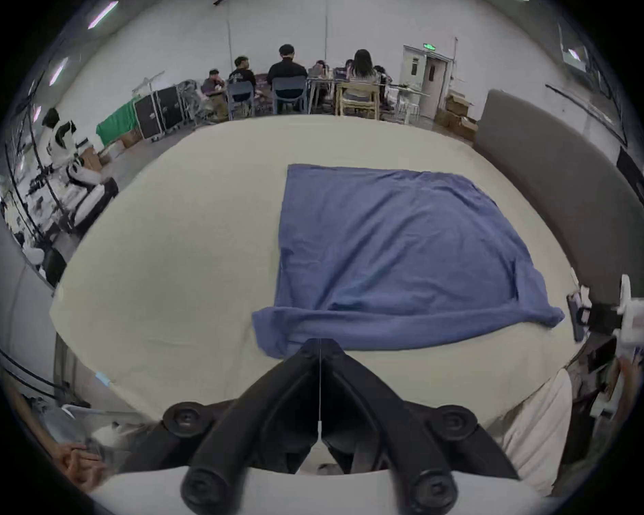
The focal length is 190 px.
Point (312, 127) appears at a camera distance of 831 mm.
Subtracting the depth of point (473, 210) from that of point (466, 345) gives -202 mm.
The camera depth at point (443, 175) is 503 mm.
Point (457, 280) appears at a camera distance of 299 mm.
